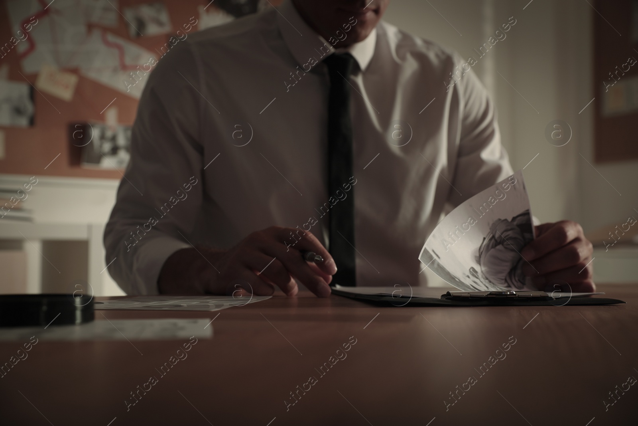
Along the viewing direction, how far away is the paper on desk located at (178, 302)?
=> In camera coordinates, the paper on desk located at (178, 302) has a depth of 75.9 centimetres.
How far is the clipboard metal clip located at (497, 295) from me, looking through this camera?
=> As far as I can tell, the clipboard metal clip located at (497, 295) is 75.4 centimetres from the camera.
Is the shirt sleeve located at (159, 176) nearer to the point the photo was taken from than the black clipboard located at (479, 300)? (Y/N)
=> N.
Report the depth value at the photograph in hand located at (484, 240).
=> The photograph in hand located at (484, 240) has a depth from the camera of 86.0 centimetres.
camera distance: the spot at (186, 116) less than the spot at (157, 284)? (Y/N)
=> N.
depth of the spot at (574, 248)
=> The spot at (574, 248) sits 92.8 centimetres from the camera.
